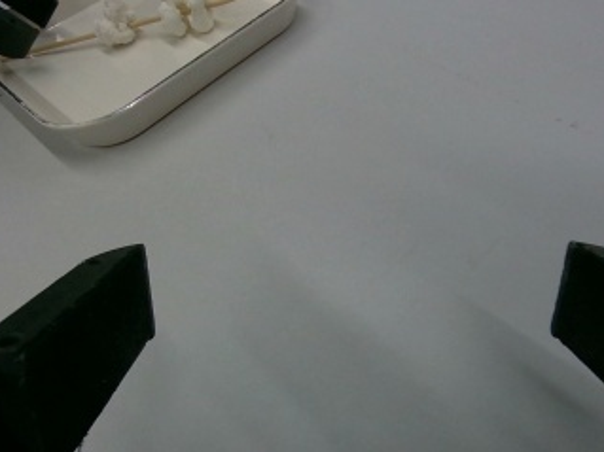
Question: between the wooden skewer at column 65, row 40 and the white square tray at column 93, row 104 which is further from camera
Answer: I'd go with the wooden skewer.

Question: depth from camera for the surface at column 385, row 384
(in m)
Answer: 0.109 m from the camera.

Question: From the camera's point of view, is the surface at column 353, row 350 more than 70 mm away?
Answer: Yes.

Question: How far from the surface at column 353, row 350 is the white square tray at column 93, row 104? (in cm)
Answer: approx 17.3 cm

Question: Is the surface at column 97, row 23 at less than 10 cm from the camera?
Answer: No.

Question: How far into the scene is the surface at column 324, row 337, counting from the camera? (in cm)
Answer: 11.9 cm from the camera.

